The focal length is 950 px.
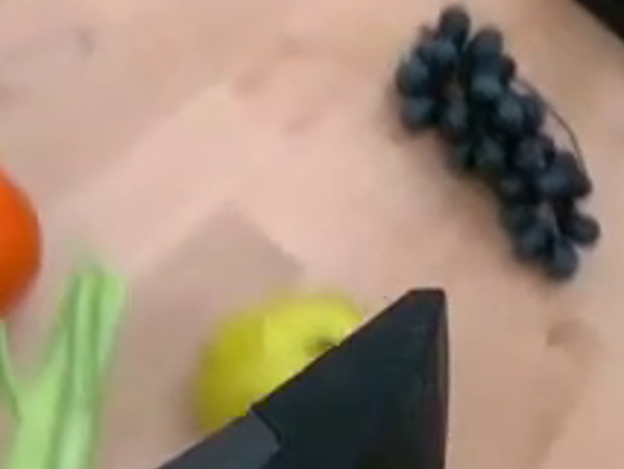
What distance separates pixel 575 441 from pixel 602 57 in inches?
10.13

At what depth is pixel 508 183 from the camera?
473mm

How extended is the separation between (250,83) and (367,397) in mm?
414

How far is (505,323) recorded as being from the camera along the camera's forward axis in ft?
1.512

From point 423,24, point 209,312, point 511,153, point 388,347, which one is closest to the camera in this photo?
point 388,347

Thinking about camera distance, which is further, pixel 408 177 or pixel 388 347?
pixel 408 177

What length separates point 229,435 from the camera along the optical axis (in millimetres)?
76

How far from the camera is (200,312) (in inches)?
16.50

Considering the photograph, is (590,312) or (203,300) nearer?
(203,300)

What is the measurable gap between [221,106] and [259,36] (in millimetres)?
51

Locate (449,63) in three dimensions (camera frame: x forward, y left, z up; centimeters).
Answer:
(49.0, -7.2, 9.0)

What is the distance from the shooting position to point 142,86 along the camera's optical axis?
18.25 inches

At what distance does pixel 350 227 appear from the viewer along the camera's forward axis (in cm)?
46.1

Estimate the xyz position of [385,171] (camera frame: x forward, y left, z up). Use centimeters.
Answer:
(48.3, -3.8, 3.2)

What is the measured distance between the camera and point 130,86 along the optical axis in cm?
46.1

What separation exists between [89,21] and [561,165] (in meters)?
0.240

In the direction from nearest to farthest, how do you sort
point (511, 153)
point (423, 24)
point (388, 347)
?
point (388, 347)
point (511, 153)
point (423, 24)

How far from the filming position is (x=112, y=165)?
1.442ft

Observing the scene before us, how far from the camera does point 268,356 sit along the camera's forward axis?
35.4cm

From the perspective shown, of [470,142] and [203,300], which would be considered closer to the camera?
[203,300]

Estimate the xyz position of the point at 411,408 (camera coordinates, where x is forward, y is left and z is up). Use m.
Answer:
(0.085, -0.009, -0.015)

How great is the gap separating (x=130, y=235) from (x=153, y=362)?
57 millimetres

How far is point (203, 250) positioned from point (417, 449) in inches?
13.71
